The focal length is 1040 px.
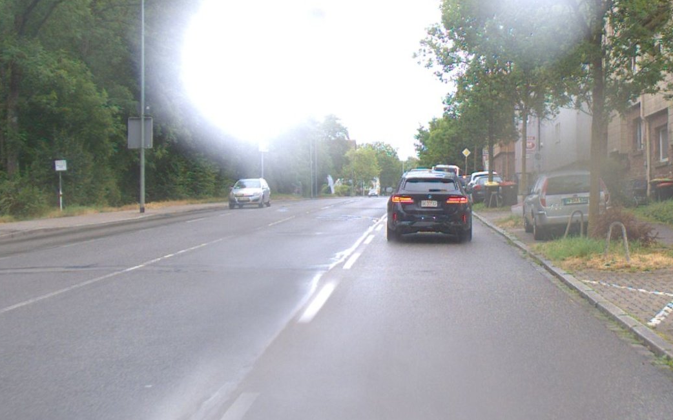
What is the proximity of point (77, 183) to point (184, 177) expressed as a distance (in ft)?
64.6

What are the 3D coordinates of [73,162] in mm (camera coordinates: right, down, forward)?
(-11134, -1954, 45877)

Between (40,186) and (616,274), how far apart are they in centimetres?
3421

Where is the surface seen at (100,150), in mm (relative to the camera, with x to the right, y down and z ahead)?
(-10652, -2588, 48620)

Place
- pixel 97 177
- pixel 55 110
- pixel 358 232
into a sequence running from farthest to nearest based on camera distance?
pixel 97 177, pixel 55 110, pixel 358 232

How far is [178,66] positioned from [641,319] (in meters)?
46.9

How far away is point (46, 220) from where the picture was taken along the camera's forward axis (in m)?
36.9

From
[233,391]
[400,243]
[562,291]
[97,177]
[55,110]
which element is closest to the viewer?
[233,391]

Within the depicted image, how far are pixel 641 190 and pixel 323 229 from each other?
14.0 meters

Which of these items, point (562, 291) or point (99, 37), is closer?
point (562, 291)

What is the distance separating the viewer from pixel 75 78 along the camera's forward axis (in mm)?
43429

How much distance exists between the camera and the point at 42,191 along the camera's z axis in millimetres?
44650

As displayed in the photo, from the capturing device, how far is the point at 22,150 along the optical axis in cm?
4579

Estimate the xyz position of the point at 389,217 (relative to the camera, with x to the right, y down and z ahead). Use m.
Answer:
(1.14, 0.15, 22.22)

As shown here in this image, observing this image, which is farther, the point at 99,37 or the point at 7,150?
the point at 99,37

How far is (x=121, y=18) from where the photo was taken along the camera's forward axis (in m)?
56.9

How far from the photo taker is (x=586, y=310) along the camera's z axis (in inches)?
447

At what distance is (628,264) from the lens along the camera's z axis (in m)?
15.8

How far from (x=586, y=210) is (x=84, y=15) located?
112ft

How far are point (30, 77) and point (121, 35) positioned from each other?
29.3 ft

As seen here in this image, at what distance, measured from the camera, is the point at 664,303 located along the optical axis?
1165cm

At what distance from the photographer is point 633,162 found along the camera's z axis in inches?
1546

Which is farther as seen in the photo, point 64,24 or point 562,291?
point 64,24
